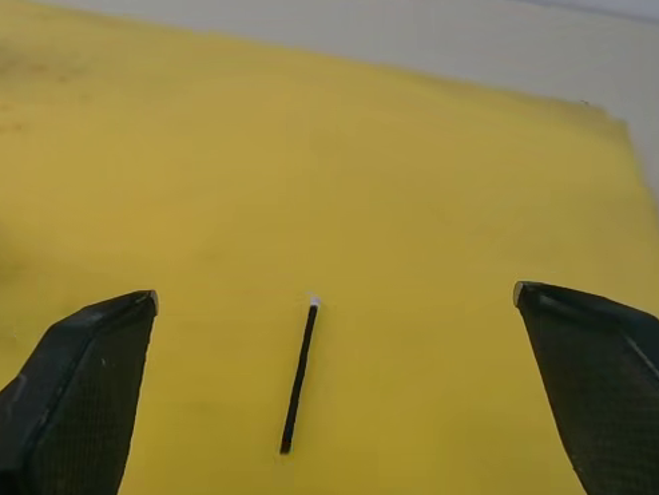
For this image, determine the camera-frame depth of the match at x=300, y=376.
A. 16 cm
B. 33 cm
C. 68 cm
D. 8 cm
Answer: A
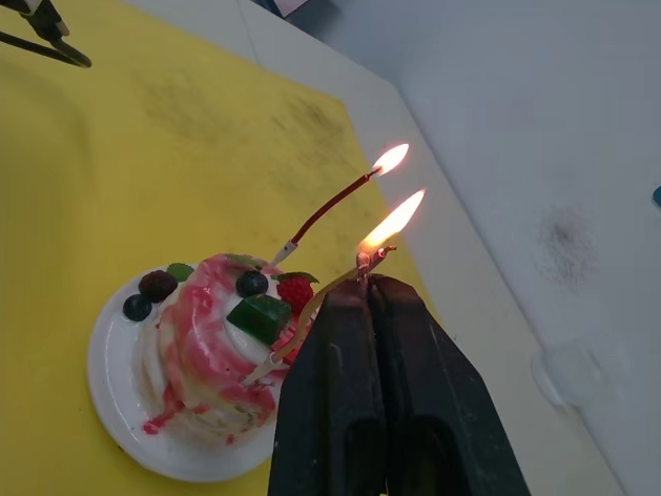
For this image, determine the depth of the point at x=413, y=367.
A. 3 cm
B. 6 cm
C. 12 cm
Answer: B
